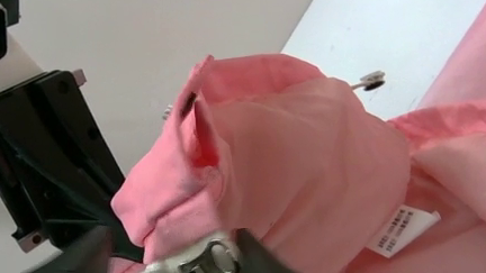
How far is it from the fingertips to the metal zipper slider seen at [206, 264] in centimetres?

1.6 centimetres

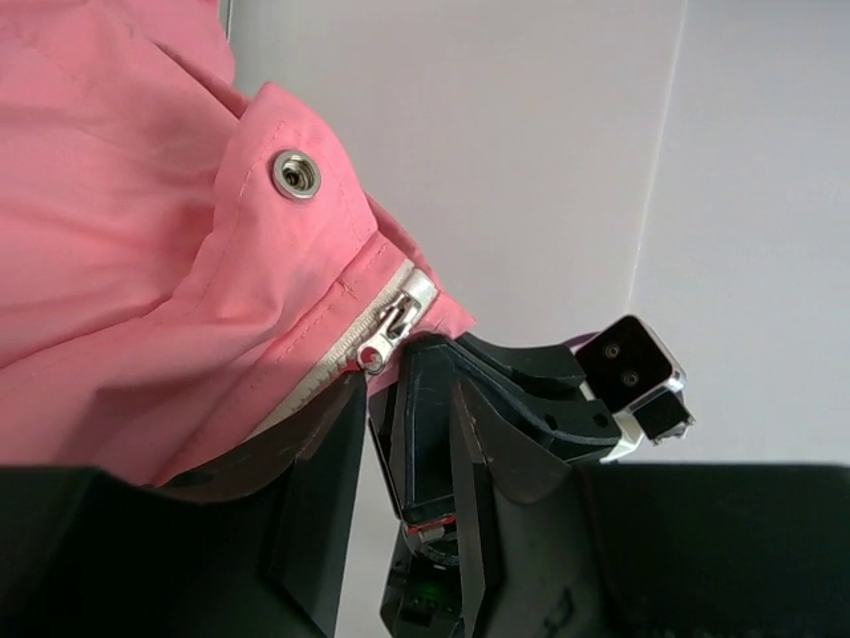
How far is it from the fingertips to the slider in centimetres?

1.8 centimetres

